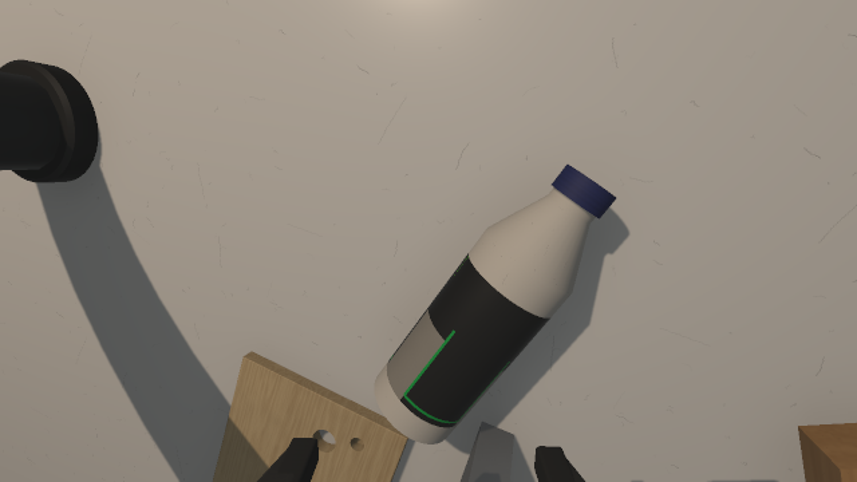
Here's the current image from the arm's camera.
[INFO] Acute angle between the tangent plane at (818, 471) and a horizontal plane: 90°
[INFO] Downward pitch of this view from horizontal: 72°
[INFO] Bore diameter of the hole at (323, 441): 19 millimetres
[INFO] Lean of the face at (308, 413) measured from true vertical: 90°
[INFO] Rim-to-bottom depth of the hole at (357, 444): 8 millimetres
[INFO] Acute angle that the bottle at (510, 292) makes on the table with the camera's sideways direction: 56°
